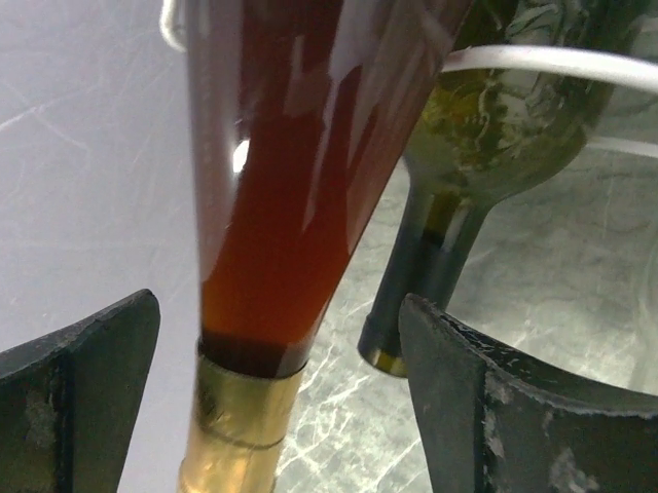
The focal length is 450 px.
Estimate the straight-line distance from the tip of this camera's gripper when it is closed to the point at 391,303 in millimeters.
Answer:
54

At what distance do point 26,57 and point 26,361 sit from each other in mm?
151

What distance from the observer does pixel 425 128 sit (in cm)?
15.8

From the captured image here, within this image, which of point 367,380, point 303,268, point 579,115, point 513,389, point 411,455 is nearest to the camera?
point 513,389

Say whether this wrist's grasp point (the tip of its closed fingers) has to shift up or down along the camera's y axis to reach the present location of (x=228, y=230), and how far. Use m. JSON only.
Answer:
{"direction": "up", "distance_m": 0.022}

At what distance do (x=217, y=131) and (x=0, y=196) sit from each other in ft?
0.48

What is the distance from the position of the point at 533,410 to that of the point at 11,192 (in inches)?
8.32

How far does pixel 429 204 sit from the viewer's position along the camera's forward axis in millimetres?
173

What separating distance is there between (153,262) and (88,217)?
0.144 feet

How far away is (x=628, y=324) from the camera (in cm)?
17.7

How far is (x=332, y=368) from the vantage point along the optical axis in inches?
10.88

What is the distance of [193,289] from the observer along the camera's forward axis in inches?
10.38

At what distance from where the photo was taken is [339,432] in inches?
10.70

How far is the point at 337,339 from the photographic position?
0.27 meters

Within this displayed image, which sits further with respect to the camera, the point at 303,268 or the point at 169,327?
the point at 169,327

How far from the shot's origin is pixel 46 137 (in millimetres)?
187

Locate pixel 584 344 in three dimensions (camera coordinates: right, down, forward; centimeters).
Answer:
(10.3, 4.0, 18.7)

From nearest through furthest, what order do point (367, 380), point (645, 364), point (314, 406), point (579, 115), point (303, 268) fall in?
point (303, 268) < point (579, 115) < point (645, 364) < point (367, 380) < point (314, 406)

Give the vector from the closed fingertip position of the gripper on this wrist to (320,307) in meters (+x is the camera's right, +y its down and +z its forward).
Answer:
(0.015, -0.003, -0.038)

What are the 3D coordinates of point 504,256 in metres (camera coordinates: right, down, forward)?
(0.080, 0.004, 0.209)

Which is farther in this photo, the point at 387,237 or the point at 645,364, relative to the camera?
the point at 387,237

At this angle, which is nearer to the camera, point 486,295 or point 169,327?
point 486,295

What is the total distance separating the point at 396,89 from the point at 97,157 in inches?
6.67

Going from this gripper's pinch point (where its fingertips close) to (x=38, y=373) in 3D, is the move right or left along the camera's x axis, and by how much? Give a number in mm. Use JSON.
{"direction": "left", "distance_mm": 37}

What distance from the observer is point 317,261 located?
10.2cm

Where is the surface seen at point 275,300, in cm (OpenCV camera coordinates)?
(-1.3, 1.3, 10.3)
